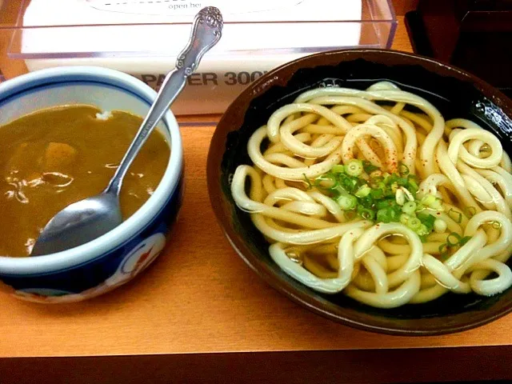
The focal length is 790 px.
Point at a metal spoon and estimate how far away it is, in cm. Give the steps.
Pixel: (107, 201)
Edges: (45, 254), (220, 14)
Apparent span = sqrt((220 - 45)**2 + (254 - 14)**2) = 297 px
Physical span ~ 15.9 cm
Distance from the camera = focal length * physical span / apparent span = 790 * 15.9 / 297 = 42.3 cm
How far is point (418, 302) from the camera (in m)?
0.432
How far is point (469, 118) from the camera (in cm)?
49.9
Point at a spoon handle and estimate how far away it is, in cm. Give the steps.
Pixel: (173, 83)
Edges: (109, 192), (218, 10)
Apparent span = sqrt((218 - 109)**2 + (192 - 10)**2) = 212 px
Physical span ~ 12.3 cm
Distance from the camera = focal length * physical span / apparent span = 790 * 12.3 / 212 = 45.8 cm
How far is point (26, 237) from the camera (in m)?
0.415
